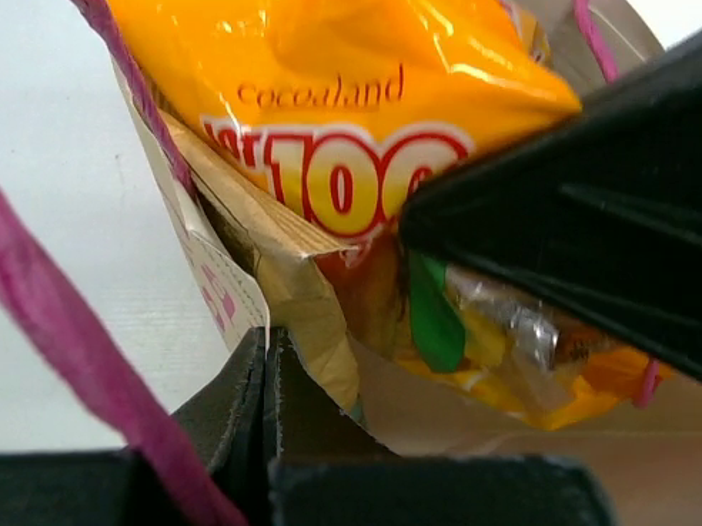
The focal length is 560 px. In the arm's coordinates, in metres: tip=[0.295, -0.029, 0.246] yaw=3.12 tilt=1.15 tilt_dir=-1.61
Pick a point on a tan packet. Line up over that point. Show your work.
Tan packet: pixel (281, 272)
Going straight down, the gripper lands at: (272, 334)
Gap right in the picture ≈ 0.002 m
Gap up in the picture ≈ 0.011 m
Picture right, in the arm's axes = (cos(yaw), sin(yaw)) = (cos(3.12), sin(3.12)) = (-1.000, 0.022)
Picture up, in the arm's axes = (-sin(yaw), cos(yaw)) = (-0.022, -1.000)
Move = gap right × picture right + gap up × picture up = 0.002 × (-1.000, 0.022) + 0.011 × (-0.022, -1.000) = (-0.002, -0.011) m
Goal = tip + move = (0.295, -0.029) + (-0.002, -0.011) = (0.293, -0.040) m
Distance to move = √((-0.002)² + (-0.011)²) = 0.011 m
Lined up already (within 0.02 m)? 0.011 < 0.02, so yes
